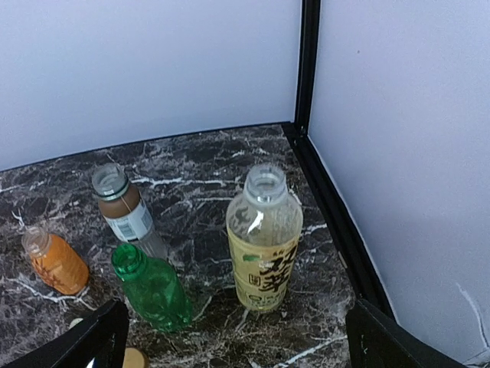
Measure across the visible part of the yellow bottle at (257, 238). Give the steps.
True size ≈ 5.5 cm
Opposite edges: (228, 238), (298, 238)
Apparent size = 298 - 228 = 70 px
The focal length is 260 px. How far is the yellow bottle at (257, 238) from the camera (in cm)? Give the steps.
Depth = focal length * true size / apparent size = 260 * 5.5 / 70 = 20.4 cm
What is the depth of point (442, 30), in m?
0.182
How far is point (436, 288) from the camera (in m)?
0.237
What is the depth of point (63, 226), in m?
0.414
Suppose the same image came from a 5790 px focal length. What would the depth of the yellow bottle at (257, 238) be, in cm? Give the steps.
Depth = focal length * true size / apparent size = 5790 * 5.5 / 70 = 454.9 cm
